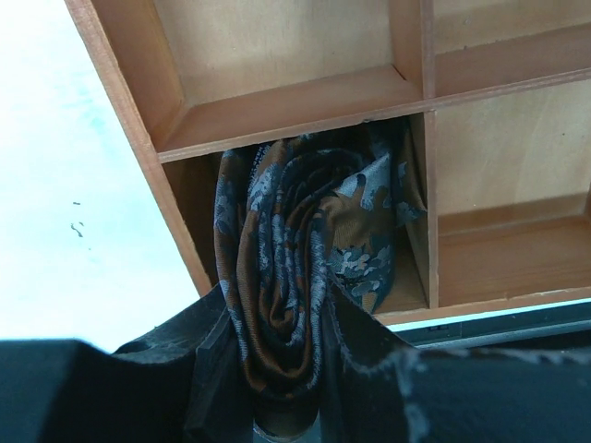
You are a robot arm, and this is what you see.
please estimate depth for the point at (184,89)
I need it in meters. Maybe 0.160 m.
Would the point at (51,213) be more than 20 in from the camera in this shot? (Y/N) N.
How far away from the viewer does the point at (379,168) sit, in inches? Around 5.1 in.
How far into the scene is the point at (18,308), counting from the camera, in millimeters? It's roughly 231 mm from the lens.
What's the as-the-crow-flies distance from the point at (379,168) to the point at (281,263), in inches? About 1.9 in apart.
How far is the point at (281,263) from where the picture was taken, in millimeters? 108 mm, roughly.
